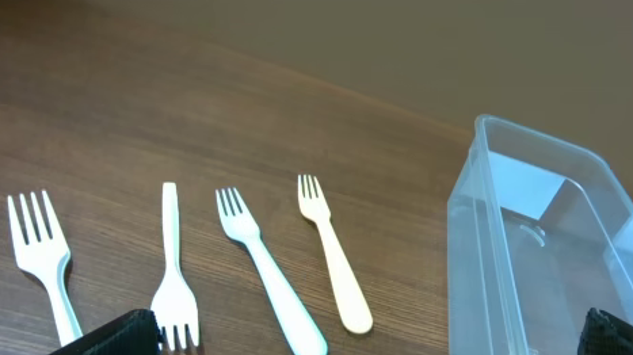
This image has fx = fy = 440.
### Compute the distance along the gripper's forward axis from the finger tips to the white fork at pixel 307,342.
12.8cm.

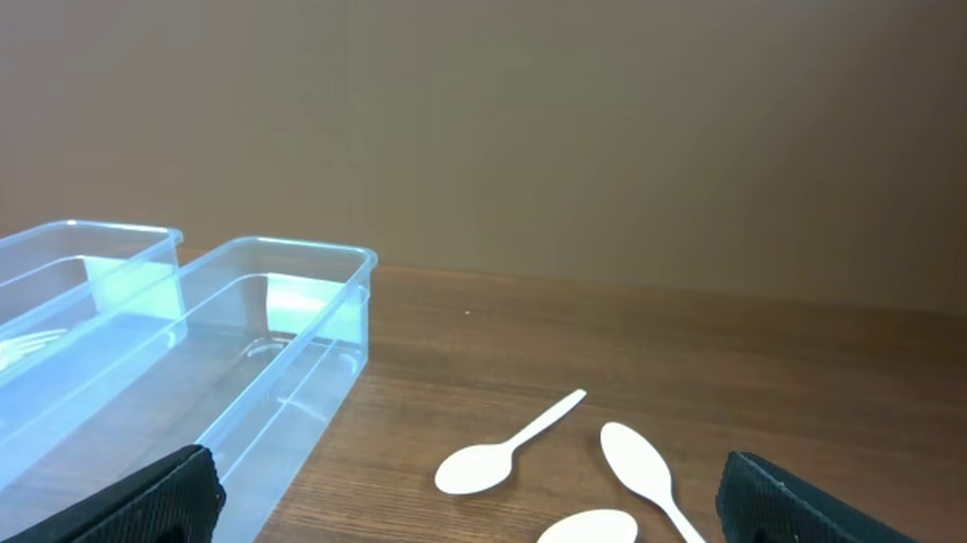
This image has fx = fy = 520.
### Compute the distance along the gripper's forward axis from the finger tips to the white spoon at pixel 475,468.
18.6cm.

